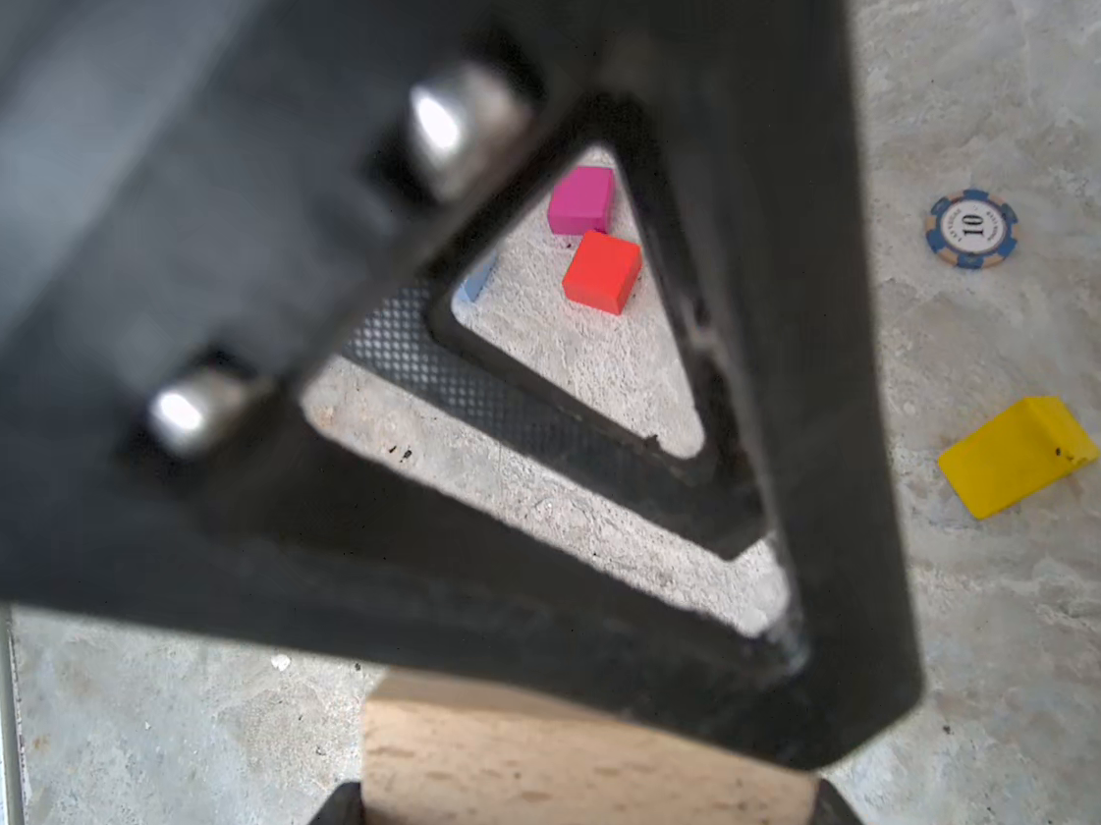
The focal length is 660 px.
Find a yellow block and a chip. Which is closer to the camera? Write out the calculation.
Yellow block: at (1016, 453), depth ≈ 25.9 cm
Chip: at (971, 229), depth ≈ 31.2 cm
Compare the depths: 25.9 < 31.2
Closer: yellow block
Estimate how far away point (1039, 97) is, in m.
0.332
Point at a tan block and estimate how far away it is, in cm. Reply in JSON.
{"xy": [583, 818], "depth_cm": 8.7}
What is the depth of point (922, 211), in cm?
32.2
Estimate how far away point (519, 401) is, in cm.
9.9
